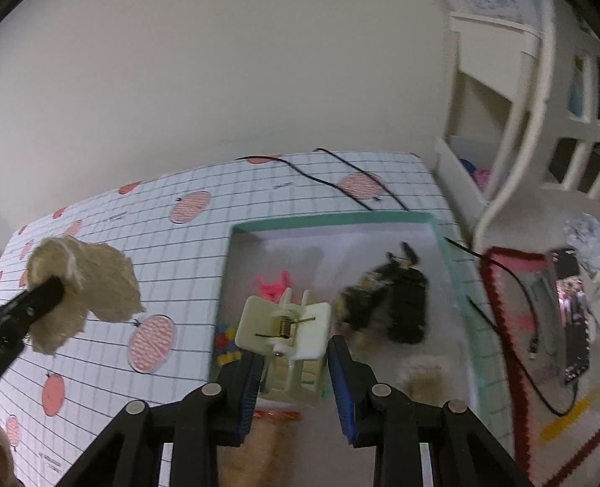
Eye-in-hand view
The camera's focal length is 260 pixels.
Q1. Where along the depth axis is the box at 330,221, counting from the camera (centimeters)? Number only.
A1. 28.8

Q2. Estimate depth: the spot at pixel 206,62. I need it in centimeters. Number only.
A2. 35.3

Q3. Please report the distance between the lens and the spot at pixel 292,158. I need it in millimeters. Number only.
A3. 426

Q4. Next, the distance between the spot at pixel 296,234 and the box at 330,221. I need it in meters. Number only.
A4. 0.042

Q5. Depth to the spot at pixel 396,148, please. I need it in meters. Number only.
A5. 0.491

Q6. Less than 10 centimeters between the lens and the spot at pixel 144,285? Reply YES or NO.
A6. NO

